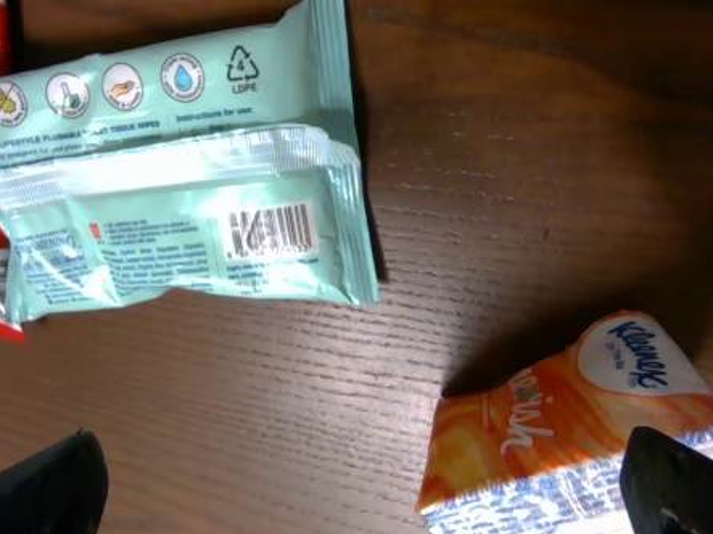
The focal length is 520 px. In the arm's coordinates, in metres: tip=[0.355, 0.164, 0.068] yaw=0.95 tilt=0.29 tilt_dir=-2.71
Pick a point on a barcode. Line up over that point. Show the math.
Barcode: at (267, 232)
Where the gripper would land: (416, 328)
Gap right in the image ~ -0.042 m
Gap up in the image ~ 0.031 m
Image right, in the arm's axes = (cos(yaw), sin(yaw)) = (cos(0.95), sin(0.95)) = (0.582, 0.813)
Image up, in the arm's axes = (-sin(yaw), cos(yaw)) = (-0.813, 0.582)
Move = gap right * image right + gap up * image up = -0.042 * (0.582, 0.813) + 0.031 * (-0.813, 0.582) = (-0.050, -0.016) m
Target = tip + move = (0.355, 0.164) + (-0.050, -0.016) = (0.305, 0.148) m
Length of the move = sqrt((-0.050)**2 + (-0.016)**2) = 0.052 m
Lined up already (within 0.02 m)? 0.052 >= 0.02, so no
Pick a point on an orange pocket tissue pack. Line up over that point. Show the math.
Orange pocket tissue pack: at (522, 501)
Where the gripper would land: (416, 328)
Gap right in the image ~ 0.032 m
Gap up in the image ~ -0.020 m
Image right, in the arm's axes = (cos(yaw), sin(yaw)) = (cos(0.95), sin(0.95)) = (0.582, 0.813)
Image up, in the arm's axes = (-sin(yaw), cos(yaw)) = (-0.813, 0.582)
Move = gap right * image right + gap up * image up = 0.032 * (0.582, 0.813) + (-0.020) * (-0.813, 0.582) = (0.035, 0.014) m
Target = tip + move = (0.355, 0.164) + (0.035, 0.014) = (0.390, 0.178) m
Length of the move = sqrt(0.035**2 + 0.014**2) = 0.038 m
Lined up already (within 0.02 m)? 0.038 >= 0.02, so no
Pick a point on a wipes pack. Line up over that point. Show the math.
Wipes pack: at (221, 214)
Where the gripper would land: (416, 328)
Gap right in the image ~ -0.056 m
Gap up in the image ~ 0.036 m
Image right, in the arm's axes = (cos(yaw), sin(yaw)) = (cos(0.95), sin(0.95)) = (0.582, 0.813)
Image up, in the arm's axes = (-sin(yaw), cos(yaw)) = (-0.813, 0.582)
Move = gap right * image right + gap up * image up = -0.056 * (0.582, 0.813) + 0.036 * (-0.813, 0.582) = (-0.062, -0.025) m
Target = tip + move = (0.355, 0.164) + (-0.062, -0.025) = (0.293, 0.139) m
Length of the move = sqrt((-0.062)**2 + (-0.025)**2) = 0.067 m
Lined up already (within 0.02 m)? 0.067 >= 0.02, so no
